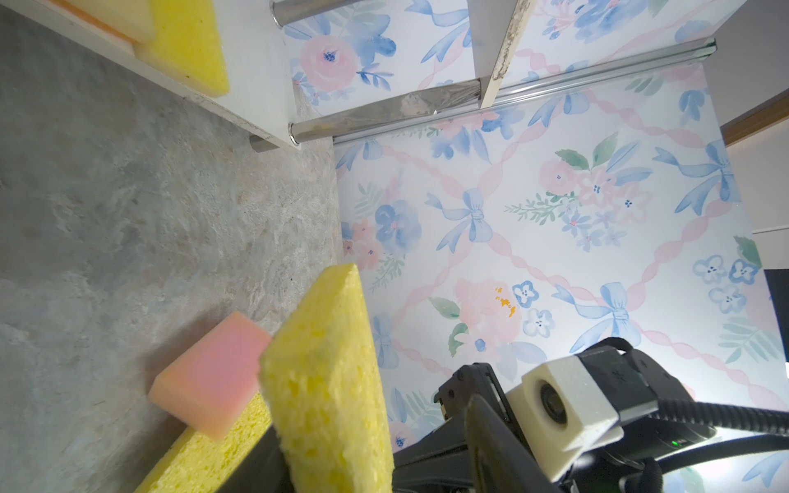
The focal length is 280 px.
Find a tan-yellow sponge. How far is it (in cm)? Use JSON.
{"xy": [198, 463], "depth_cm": 23.3}
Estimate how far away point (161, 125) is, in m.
0.276
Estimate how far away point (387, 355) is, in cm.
77.5
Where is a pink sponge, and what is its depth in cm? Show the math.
Position in the image: (204, 389)
Opposite edges: (187, 350), (252, 397)
Apparent size = √((252 - 187)² + (397 - 350)²) = 80 px
Physical size ≈ 7.0 cm
Distance = focal length · physical size / apparent size = 280 · 7.0 / 80 = 24.5 cm
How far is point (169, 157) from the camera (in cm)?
28.0
